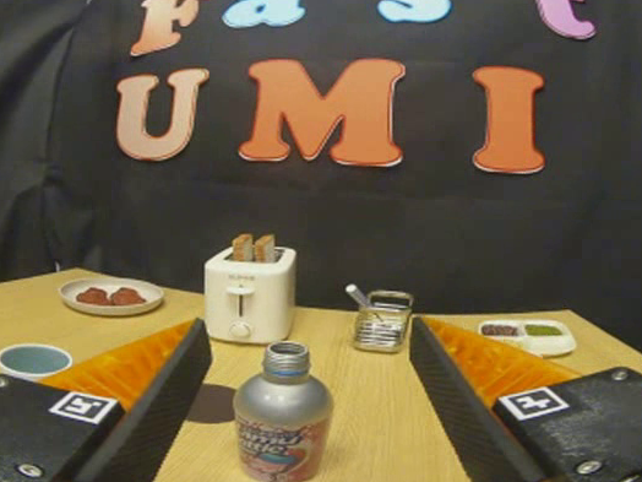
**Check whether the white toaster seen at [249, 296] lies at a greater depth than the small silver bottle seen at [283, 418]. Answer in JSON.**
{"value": true}

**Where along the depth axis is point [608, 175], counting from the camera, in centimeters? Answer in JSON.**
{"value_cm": 76.1}

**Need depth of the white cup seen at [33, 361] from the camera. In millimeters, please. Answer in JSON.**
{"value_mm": 309}

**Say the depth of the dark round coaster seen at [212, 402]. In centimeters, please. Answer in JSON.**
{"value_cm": 42.5}

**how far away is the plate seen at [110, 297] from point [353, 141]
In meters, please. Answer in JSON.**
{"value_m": 0.642}

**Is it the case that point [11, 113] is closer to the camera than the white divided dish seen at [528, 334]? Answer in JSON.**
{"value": false}

